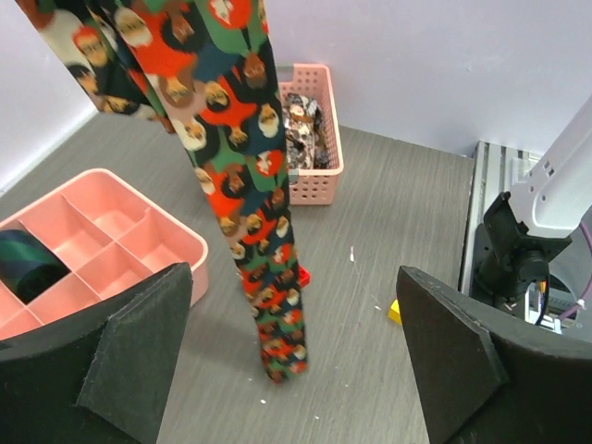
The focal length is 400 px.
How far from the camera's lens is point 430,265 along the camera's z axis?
1.878 ft

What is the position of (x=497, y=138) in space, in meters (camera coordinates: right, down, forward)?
(0.372, -0.154, 0.730)

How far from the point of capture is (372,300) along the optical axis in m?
0.534

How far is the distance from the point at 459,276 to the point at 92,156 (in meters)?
0.631

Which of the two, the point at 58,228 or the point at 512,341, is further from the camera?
the point at 58,228

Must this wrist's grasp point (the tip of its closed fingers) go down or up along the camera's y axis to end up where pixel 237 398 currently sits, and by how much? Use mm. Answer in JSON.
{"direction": "down", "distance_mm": 181}

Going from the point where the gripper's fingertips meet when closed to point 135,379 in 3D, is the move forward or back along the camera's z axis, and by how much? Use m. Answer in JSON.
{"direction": "back", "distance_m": 0.049}

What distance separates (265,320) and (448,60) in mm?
546

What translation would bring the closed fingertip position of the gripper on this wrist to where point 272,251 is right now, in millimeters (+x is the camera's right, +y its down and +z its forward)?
(-15, 3, 142)

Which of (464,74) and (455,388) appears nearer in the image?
(455,388)

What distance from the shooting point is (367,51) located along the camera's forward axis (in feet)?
2.286

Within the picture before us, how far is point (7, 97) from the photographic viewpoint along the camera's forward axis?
0.627 meters

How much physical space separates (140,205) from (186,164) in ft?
0.554

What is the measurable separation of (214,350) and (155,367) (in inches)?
15.50

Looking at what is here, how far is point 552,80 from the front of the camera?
627mm

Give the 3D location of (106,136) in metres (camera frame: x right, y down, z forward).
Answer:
(-0.346, -0.157, 0.732)

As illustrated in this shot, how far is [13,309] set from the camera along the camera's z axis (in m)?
0.510

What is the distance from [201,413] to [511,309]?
0.406 metres

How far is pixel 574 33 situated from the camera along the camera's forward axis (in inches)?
22.48

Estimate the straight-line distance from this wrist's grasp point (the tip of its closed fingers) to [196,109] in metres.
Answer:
0.104

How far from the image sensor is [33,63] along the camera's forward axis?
2.138 feet

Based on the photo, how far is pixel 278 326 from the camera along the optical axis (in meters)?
0.366

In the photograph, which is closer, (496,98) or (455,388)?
(455,388)

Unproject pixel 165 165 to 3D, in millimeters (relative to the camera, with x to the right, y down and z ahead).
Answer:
(-224, -97, 687)

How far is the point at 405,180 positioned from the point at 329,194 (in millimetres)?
151

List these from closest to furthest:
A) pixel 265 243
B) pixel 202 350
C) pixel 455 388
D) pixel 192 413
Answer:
pixel 455 388, pixel 265 243, pixel 192 413, pixel 202 350

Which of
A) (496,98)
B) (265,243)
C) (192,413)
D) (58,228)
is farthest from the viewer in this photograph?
(496,98)
